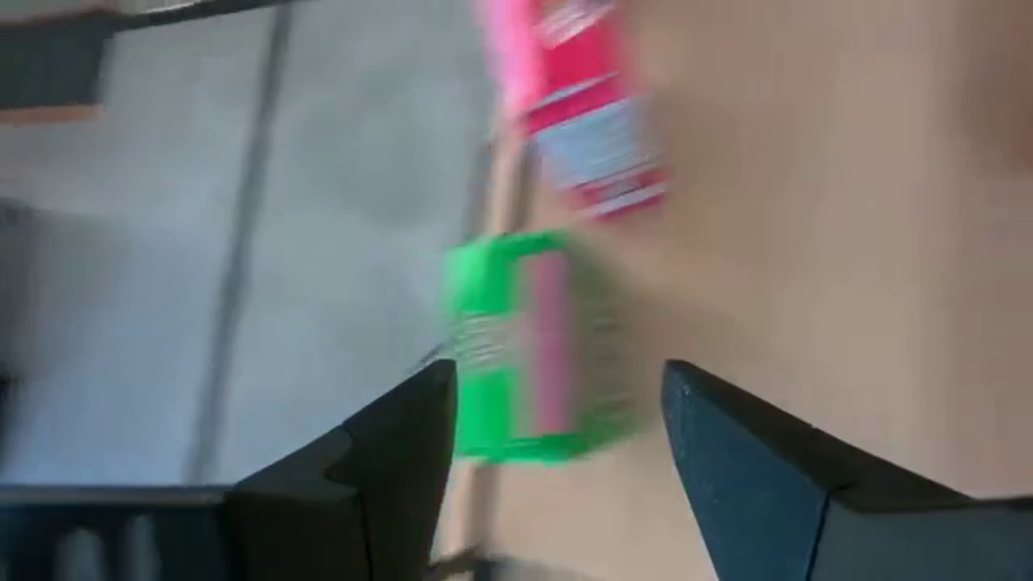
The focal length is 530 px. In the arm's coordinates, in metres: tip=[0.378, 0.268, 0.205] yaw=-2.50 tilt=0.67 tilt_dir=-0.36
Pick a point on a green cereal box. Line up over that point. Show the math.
Green cereal box: pixel (533, 349)
Where the gripper would land: (673, 394)
Offset right in the picture ≈ -0.024 m
Offset up in the picture ≈ 0.012 m
Picture right, in the arm's axes = (cos(yaw), sin(yaw)) = (cos(-2.50), sin(-2.50)) = (-0.801, -0.598)
Picture up, in the arm's axes = (-sin(yaw), cos(yaw)) = (0.598, -0.801)
Move = offset right · picture right + offset up · picture up = -0.024 · (-0.801, -0.598) + 0.012 · (0.598, -0.801) = (0.026, 0.005) m
Goal = tip + move = (0.378, 0.268) + (0.026, 0.005) = (0.404, 0.273) m
Length of the move = √(0.026² + 0.005²) = 0.026 m
Lined up already (within 0.02 m)? 0.026 ≥ 0.02, so no
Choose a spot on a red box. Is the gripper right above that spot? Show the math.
Red box: pixel (583, 112)
Where the gripper would land: (673, 394)
Offset right in the picture ≈ -0.007 m
Offset up in the picture ≈ 0.088 m
Picture right, in the arm's axes = (cos(yaw), sin(yaw)) = (cos(-2.50), sin(-2.50)) = (-0.801, -0.598)
Picture up, in the arm's axes = (-sin(yaw), cos(yaw)) = (0.598, -0.801)
Move = offset right · picture right + offset up · picture up = -0.007 · (-0.801, -0.598) + 0.088 · (0.598, -0.801) = (0.058, -0.066) m
Goal = tip + move = (0.378, 0.268) + (0.058, -0.066) = (0.436, 0.202) m
Length of the move = √(0.058² + (-0.066)²) = 0.088 m
Lined up (within 0.02 m)? 0.088 ≥ 0.02, so no
